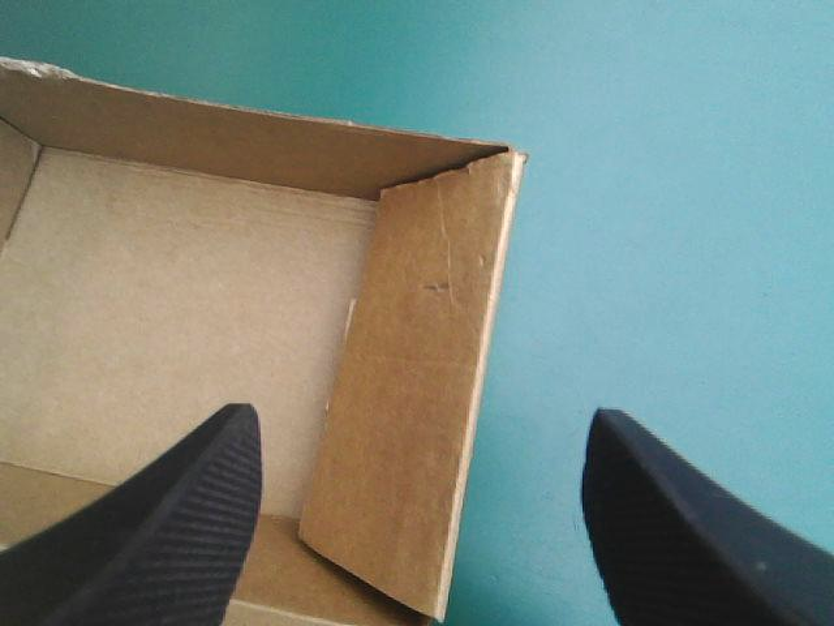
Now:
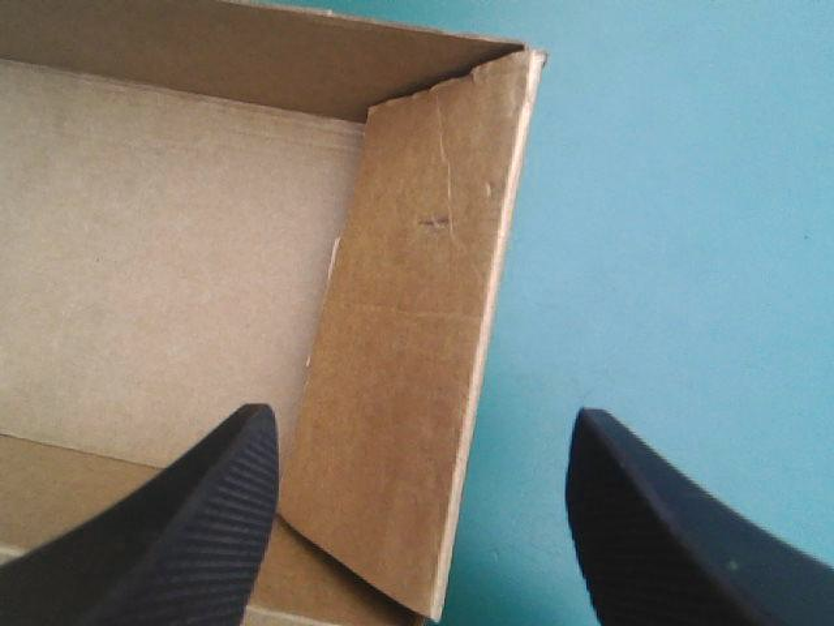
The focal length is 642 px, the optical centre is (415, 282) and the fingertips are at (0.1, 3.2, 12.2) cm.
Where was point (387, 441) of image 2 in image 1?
[397, 471]
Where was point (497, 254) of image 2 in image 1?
[488, 314]
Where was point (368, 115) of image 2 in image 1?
[380, 196]
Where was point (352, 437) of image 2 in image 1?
[367, 469]
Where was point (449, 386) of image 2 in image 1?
[450, 423]
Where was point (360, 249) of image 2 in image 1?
[373, 309]
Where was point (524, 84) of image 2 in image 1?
[509, 178]
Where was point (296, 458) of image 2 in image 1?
[317, 489]
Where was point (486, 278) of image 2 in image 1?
[480, 333]
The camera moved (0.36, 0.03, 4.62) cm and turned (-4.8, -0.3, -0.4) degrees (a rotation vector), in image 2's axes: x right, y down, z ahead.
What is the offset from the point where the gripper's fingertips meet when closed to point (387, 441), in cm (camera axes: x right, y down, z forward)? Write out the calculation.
Same point in image 1: (397, 471)
Lens distortion: small
Corrected for the turn = (397, 471) rotated by (4.8, 0.3, 0.4) degrees = (400, 414)
Parallax in y = 414 − 441 = -27 px
Pixels from centre = 414 − 282 = 132 px
Depth = (focal length × move down − pixels from centre × move ahead) ÷ parallax = (642 × 0.03 − 132 × 4.62) ÷ (-27) = (19.26 − 609.84) ÷ (-27) = -590.58 ÷ (-27) = 21.9 cm
Right of the camera = (x − centre x) × depth ÷ focal length = (387 − 415) × 21.9 ÷ 642 = -1.0 cm
Down from the camera = (y − centre y) × depth ÷ focal length = (441 − 282) × 21.9 ÷ 642 = 5.4 cm
Offset = (right, down, depth) − fingertips = (-1.0, 5.4, 21.9) − (0.1, 3.2, 12.2) = (-1.1, 2.2, 9.7) cm
Between the fingers? no
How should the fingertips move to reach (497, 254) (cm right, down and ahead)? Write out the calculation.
Same point in image 1: (488, 314)
Lens distortion: small
Corrected for the turn = (488, 314) rotated by (4.8, 0.3, 0.4) degrees = (491, 261)
Parallax in y = 261 − 254 = 7 px, too small to triangulate
Depth by eye ≈ 20.3 cm
Right of the camera = (x − centre x) × depth ÷ focal length = (497 − 415) × 20.3 ÷ 642 = 2.6 cm
Down from the camera = (y − centre y) × depth ÷ focal length = (254 − 282) × 20.3 ÷ 642 = -0.9 cm
Offset = (right, down, depth) − fingertips = (2.6, -0.9, 20.3) − (0.1, 3.2, 12.2) = (2.5, -4.1, 8.1) cm
Between the fingers? no
